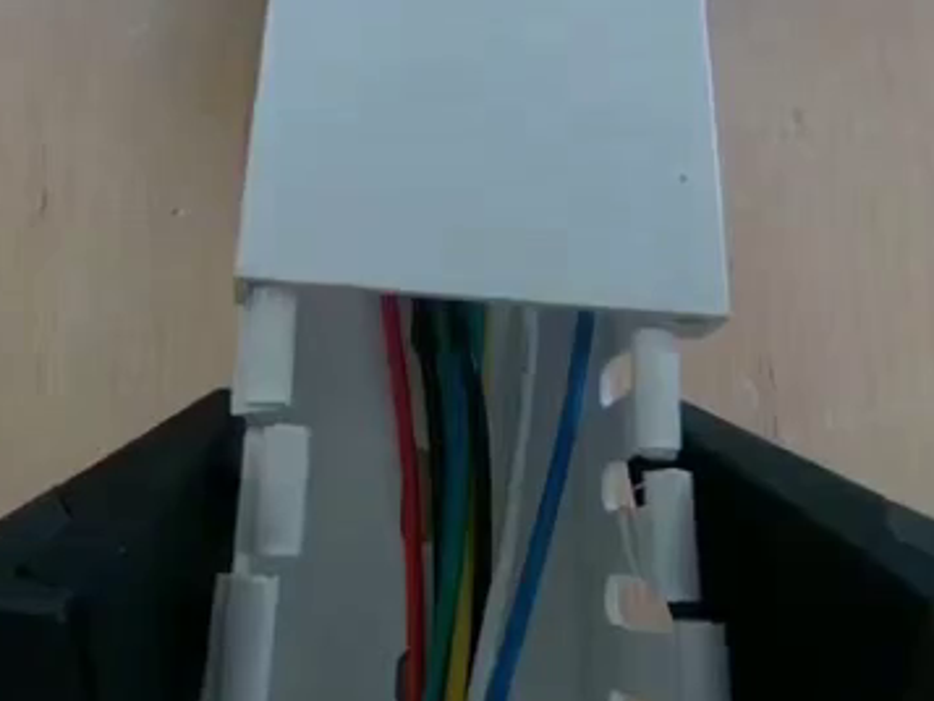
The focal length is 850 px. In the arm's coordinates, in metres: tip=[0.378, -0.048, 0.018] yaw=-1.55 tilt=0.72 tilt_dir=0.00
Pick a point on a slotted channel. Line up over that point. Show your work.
Slotted channel: at (438, 595)
Where the gripper would land: (444, 437)
Gap right in the picture ≈ 0.000 m
Gap up in the picture ≈ -0.020 m
Picture right, in the arm's axes = (cos(yaw), sin(yaw)) = (cos(-1.55), sin(-1.55)) = (0.021, -1.000)
Picture up, in the arm's axes = (-sin(yaw), cos(yaw)) = (1.000, 0.021)
Move = gap right × picture right + gap up × picture up = 0.000 × (0.021, -1.000) + (-0.020) × (1.000, 0.021) = (-0.020, 0.000) m
Target = tip + move = (0.378, -0.048) + (-0.020, 0.000) = (0.358, -0.048) m
Distance to move = √((-0.020)² + 0.000²) = 0.02000 m
Lined up before moving (within 0.02 m)? 0.02000 ≥ 0.02, so no
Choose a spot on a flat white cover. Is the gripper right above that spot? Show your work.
Flat white cover: at (485, 45)
Where the gripper would land: (444, 437)
Gap right in the picture ≈ 0.004 m
Gap up in the picture ≈ 0.039 m
Picture right, in the arm's axes = (cos(yaw), sin(yaw)) = (cos(-1.55), sin(-1.55)) = (0.021, -1.000)
Picture up, in the arm's axes = (-sin(yaw), cos(yaw)) = (1.000, 0.021)
Move = gap right × picture right + gap up × picture up = 0.004 × (0.021, -1.000) + 0.039 × (1.000, 0.021) = (0.039, -0.003) m
Target = tip + move = (0.378, -0.048) + (0.039, -0.003) = (0.417, -0.051) m
Distance to move = √(0.039² + (-0.003)²) = 0.039 m
Lined up (within 0.02 m)? 0.039 ≥ 0.02, so no
